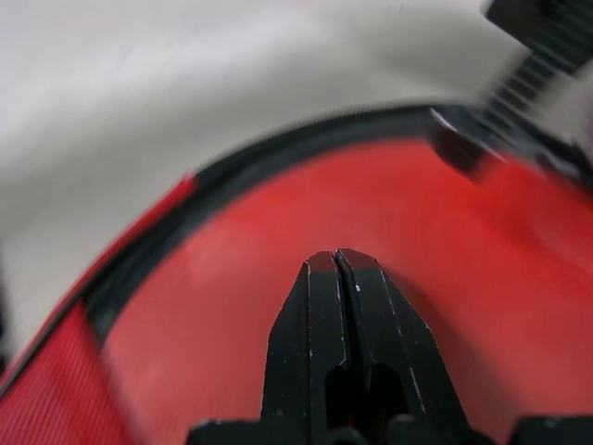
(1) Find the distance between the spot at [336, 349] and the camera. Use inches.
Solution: 2.5 inches
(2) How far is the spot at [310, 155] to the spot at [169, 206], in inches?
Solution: 2.0 inches
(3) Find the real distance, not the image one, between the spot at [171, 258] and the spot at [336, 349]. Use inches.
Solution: 2.6 inches
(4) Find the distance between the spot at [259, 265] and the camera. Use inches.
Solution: 4.3 inches
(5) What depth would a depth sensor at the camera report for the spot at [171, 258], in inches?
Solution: 4.4 inches
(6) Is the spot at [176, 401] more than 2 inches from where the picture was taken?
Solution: yes
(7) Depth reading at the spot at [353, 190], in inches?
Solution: 4.7 inches
